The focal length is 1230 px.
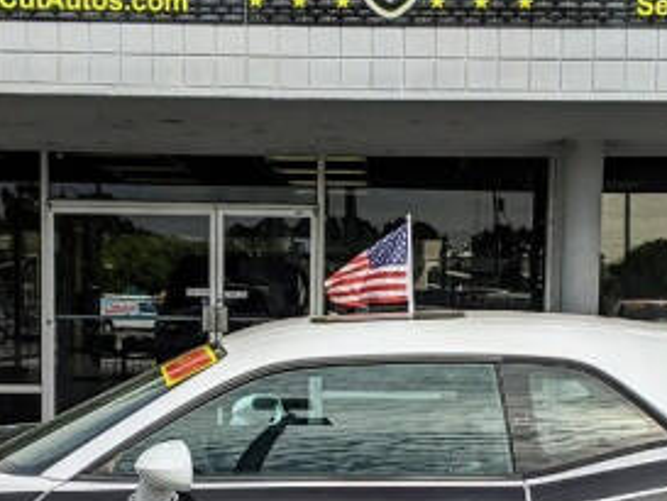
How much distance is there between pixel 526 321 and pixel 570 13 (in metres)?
5.24

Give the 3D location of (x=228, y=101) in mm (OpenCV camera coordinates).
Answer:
(-751, -1058, 8982)

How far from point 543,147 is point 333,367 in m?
7.72

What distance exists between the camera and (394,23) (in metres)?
8.77

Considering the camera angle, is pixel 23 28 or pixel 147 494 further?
pixel 23 28

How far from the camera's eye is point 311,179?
1172cm

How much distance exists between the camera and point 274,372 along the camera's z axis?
11.8 feet

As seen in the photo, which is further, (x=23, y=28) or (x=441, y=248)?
(x=441, y=248)

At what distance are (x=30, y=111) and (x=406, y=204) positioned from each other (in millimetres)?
3788

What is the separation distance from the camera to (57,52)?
881 cm

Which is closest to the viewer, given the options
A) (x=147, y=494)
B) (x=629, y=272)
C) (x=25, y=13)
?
(x=147, y=494)

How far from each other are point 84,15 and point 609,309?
217 inches

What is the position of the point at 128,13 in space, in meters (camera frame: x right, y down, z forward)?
(-1.43, -1.64, 8.79)

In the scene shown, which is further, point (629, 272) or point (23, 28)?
point (629, 272)

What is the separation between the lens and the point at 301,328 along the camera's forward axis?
12.9ft

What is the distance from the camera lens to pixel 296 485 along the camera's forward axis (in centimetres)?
343

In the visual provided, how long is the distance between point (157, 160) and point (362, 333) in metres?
8.16

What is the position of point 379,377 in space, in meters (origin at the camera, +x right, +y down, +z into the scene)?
(0.14, 0.38, 3.63)

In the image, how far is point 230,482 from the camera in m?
3.45

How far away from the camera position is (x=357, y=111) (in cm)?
936

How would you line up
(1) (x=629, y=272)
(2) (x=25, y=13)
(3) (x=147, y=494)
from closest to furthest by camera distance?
(3) (x=147, y=494)
(2) (x=25, y=13)
(1) (x=629, y=272)

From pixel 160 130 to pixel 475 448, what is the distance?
730cm

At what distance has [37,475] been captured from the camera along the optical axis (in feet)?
11.6
